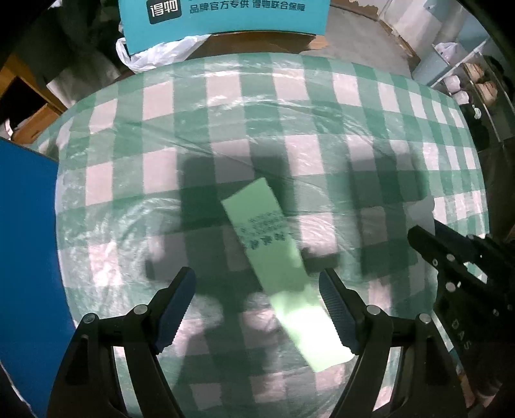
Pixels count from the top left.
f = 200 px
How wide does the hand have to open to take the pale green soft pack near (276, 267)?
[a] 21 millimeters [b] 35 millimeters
[b] 35 millimeters
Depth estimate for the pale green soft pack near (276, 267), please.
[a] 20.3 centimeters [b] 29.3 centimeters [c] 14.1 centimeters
[c] 14.1 centimeters
